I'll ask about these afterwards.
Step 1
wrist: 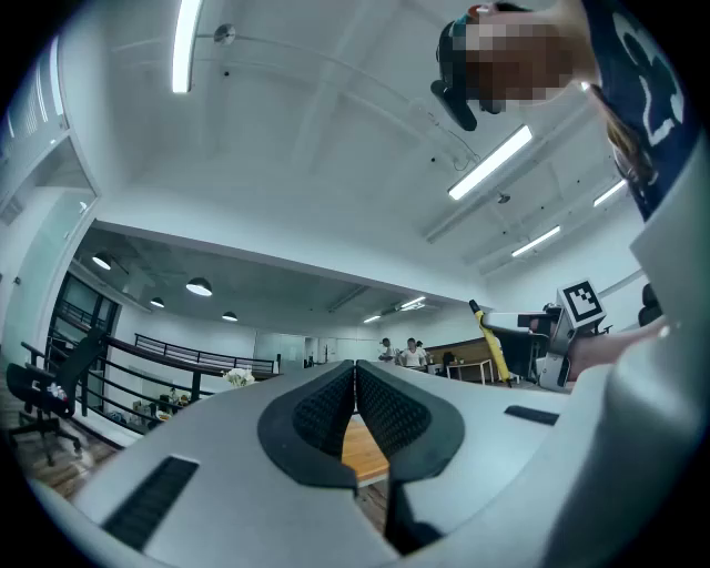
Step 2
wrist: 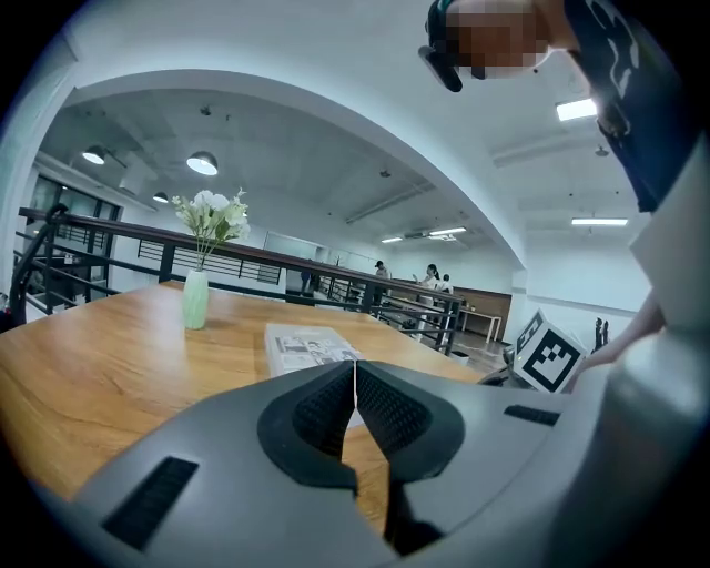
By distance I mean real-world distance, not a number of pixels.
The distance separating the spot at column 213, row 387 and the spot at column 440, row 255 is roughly 6.84 meters.
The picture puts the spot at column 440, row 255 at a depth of 5.95 meters.
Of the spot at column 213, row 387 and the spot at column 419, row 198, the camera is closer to the spot at column 213, row 387.
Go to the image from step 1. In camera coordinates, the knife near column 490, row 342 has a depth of 0.22 meters.
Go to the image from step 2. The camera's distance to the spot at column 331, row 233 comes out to 6.46 meters.
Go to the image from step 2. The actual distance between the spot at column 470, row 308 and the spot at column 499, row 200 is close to 3.47 meters.
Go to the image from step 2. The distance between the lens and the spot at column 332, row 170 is 3.85 meters.
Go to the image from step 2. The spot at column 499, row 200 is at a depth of 2.21 meters.
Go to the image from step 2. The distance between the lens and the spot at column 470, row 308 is 4.60 meters.
